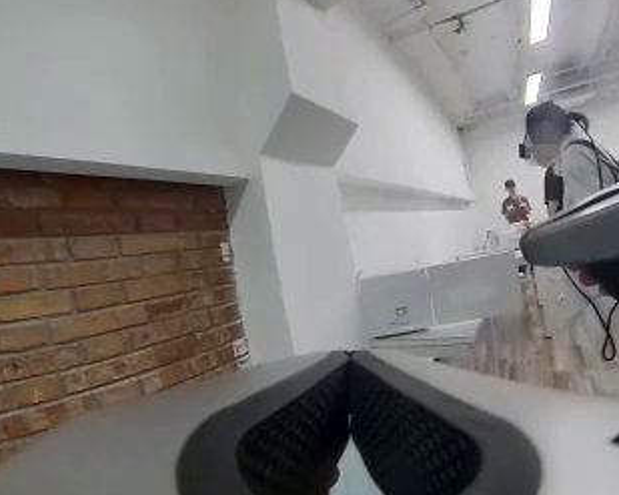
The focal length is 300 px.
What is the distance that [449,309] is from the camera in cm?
104.3

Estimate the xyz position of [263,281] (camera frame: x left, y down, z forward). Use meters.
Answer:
(0.132, 0.099, 0.870)

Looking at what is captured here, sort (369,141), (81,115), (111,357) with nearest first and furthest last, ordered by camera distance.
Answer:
1. (81,115)
2. (111,357)
3. (369,141)

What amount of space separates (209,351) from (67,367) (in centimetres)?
38.9

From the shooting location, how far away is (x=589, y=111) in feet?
9.377

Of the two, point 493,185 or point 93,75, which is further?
point 493,185

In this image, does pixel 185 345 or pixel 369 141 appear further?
pixel 369 141

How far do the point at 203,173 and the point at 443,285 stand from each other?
886mm

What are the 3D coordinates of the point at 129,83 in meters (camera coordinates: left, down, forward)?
(0.447, -0.386, 0.612)

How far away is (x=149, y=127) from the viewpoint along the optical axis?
0.658m

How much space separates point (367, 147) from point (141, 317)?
1.274m

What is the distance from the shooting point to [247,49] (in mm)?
836

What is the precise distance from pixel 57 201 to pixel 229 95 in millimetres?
586

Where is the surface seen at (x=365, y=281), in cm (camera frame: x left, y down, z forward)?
(-20.7, 12.9, 111.2)

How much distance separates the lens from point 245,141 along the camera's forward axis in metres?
0.861

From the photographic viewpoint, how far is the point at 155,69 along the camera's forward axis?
672mm

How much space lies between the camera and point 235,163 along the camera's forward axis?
86.1 centimetres

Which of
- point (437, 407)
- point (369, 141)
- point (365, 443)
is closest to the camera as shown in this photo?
point (437, 407)

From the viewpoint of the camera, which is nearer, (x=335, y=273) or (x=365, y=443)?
(x=365, y=443)

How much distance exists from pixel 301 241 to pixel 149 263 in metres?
0.448

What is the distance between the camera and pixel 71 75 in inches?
19.52

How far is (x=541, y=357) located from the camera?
1921mm

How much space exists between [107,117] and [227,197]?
0.423 m
